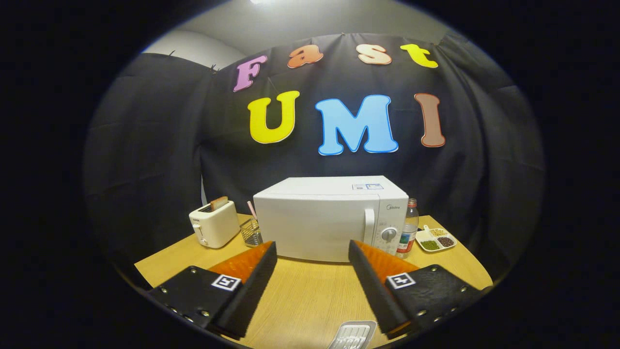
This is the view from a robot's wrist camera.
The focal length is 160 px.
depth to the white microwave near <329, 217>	35.0 centimeters
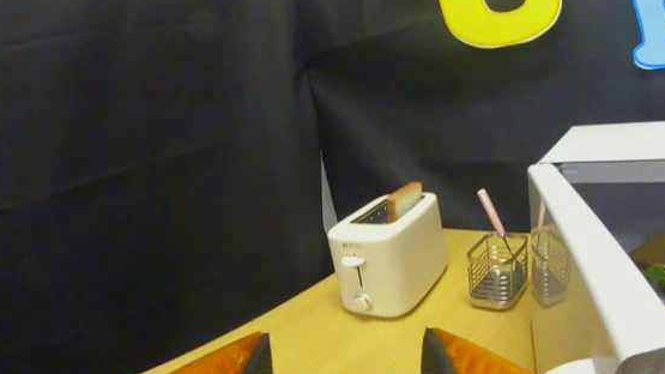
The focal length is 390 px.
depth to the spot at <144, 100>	77.6 centimeters
